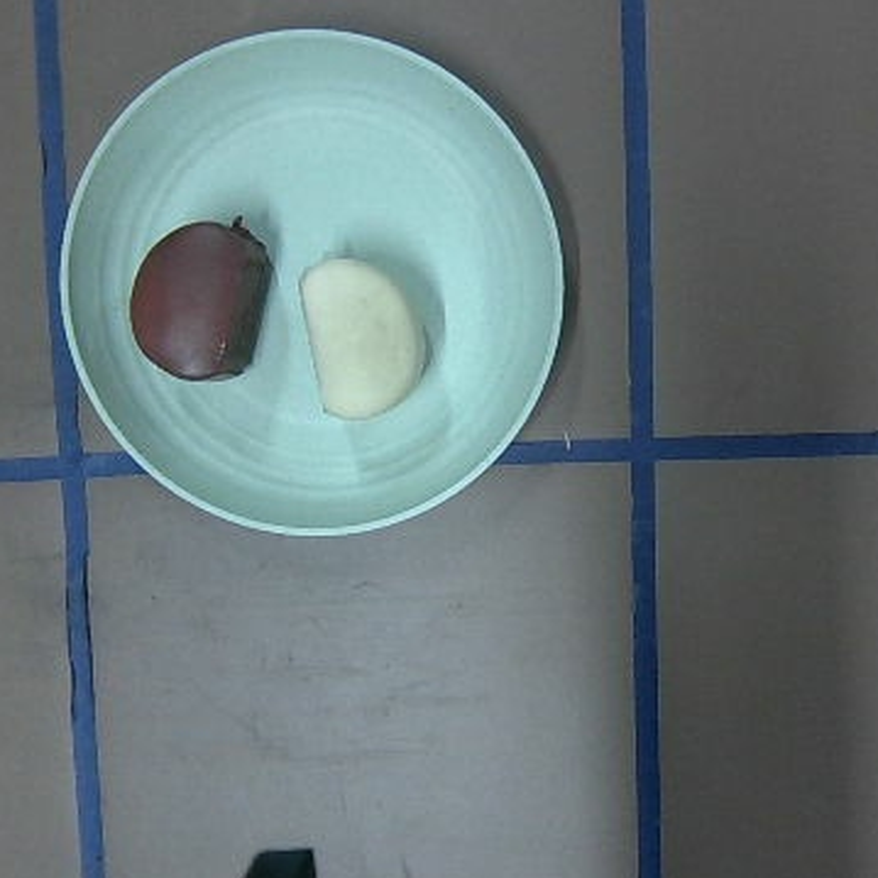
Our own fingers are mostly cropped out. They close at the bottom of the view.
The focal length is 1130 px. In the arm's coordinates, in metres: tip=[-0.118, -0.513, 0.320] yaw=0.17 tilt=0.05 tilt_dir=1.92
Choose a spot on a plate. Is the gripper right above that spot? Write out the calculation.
Plate: pixel (326, 138)
Spot straight below the gripper: (604, 554)
Offset right in the picture ≈ -0.115 m
Offset up in the picture ≈ 0.175 m
Picture right, in the arm's axes = (cos(yaw), sin(yaw)) = (cos(0.17), sin(0.17)) = (0.986, 0.169)
Picture up, in the arm's axes = (-sin(yaw), cos(yaw)) = (-0.169, 0.986)
Move = offset right * picture right + offset up * picture up = -0.115 * (0.986, 0.169) + 0.175 * (-0.169, 0.986) = (-0.143, 0.153) m
Target = tip + move = (-0.118, -0.513) + (-0.143, 0.153) = (-0.261, -0.360) m
Distance to move = sqrt((-0.143)^2 + 0.153^2) = 0.209 m
Lined up (within 0.02 m)? 0.209 >= 0.02, so no
